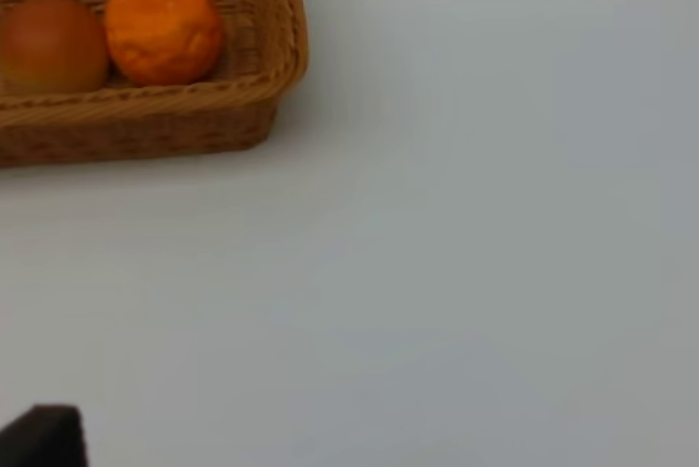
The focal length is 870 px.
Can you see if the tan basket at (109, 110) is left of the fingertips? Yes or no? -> yes
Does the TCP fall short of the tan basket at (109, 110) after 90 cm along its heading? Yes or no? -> no
